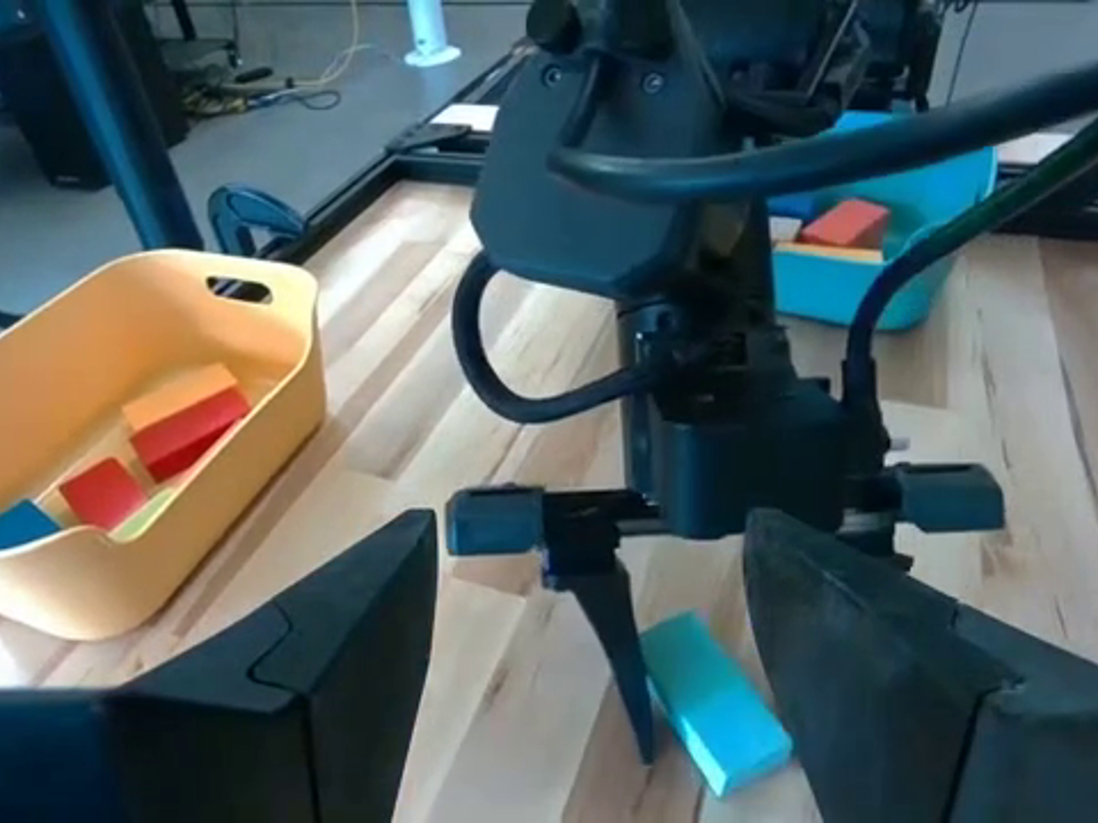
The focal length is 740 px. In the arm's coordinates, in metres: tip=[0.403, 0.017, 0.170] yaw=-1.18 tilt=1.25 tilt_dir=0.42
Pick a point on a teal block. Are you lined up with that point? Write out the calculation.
Teal block: pixel (714, 702)
Where the gripper would land if lowered vertically: below the image
Error right in the image: about 0.039 m
Error up in the image: about 0.067 m
Image right, in the arm's axes = (cos(yaw), sin(yaw)) = (cos(-1.18), sin(-1.18)) = (0.381, -0.925)
Image up, in the arm's axes = (-sin(yaw), cos(yaw)) = (0.925, 0.381)
Move = error right * image right + error up * image up = 0.039 * (0.381, -0.925) + 0.067 * (0.925, 0.381) = (0.077, -0.011) m
Target = tip + move = (0.403, 0.017) + (0.077, -0.011) = (0.480, 0.006) m
Distance to move = sqrt(0.077^2 + (-0.011)^2) = 0.078 m
Lined up (within 0.02 m)? 0.078 >= 0.02, so no
